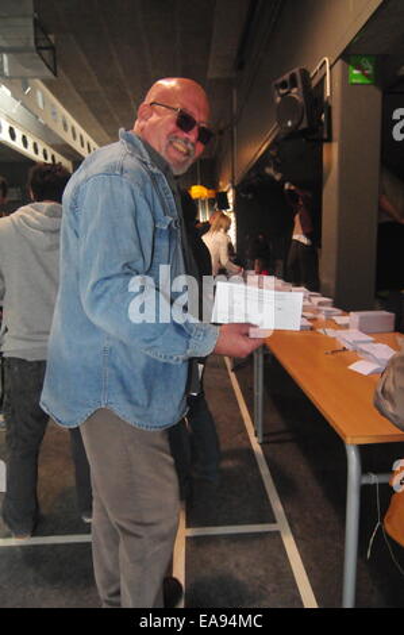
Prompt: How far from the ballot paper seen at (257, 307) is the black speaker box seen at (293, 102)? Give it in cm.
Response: 238.7

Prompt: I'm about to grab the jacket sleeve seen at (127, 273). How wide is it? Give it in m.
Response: 0.205

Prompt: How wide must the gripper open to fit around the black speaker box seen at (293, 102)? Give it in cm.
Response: 24.4

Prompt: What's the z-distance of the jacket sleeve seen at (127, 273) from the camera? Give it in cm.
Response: 121.4

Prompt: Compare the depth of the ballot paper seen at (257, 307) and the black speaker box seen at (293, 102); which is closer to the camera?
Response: ballot paper

